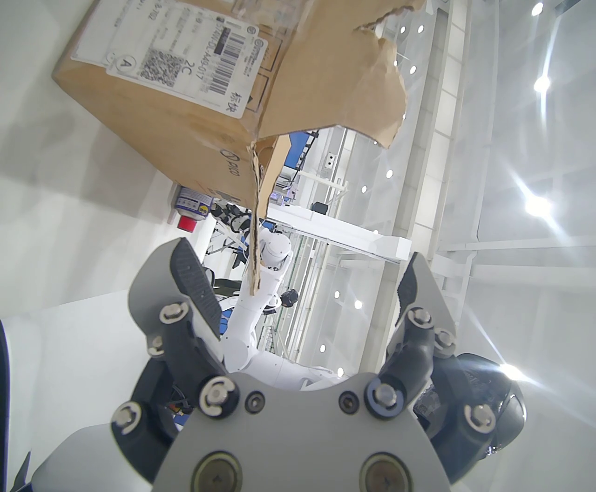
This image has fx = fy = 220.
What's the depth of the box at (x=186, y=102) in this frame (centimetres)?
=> 16.7 centimetres
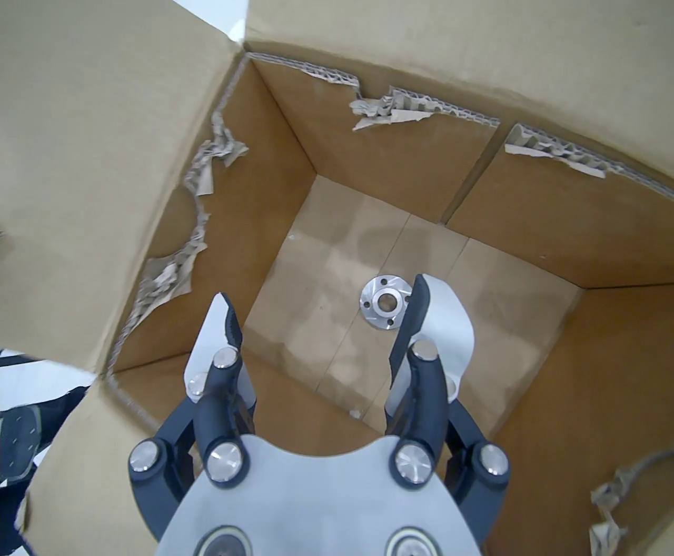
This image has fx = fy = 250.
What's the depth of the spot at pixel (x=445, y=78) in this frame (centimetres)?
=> 10.3 centimetres
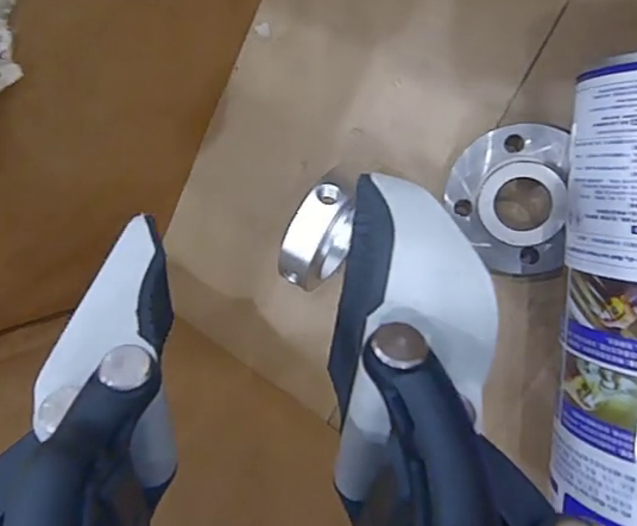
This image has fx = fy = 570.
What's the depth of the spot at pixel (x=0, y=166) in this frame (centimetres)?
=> 17.1 centimetres
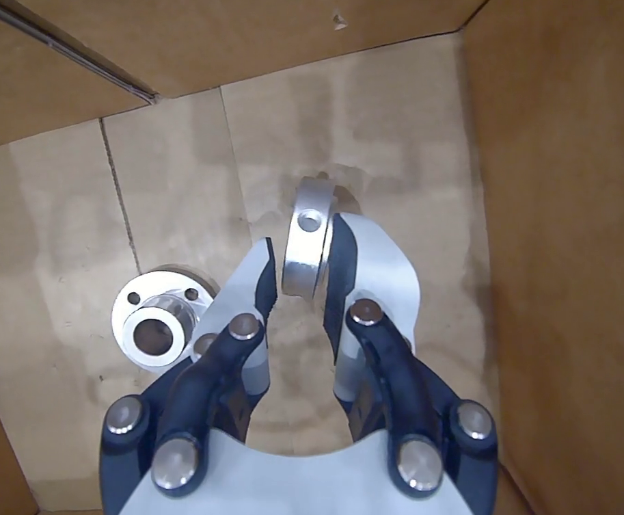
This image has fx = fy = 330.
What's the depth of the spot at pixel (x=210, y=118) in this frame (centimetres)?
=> 15.5 centimetres
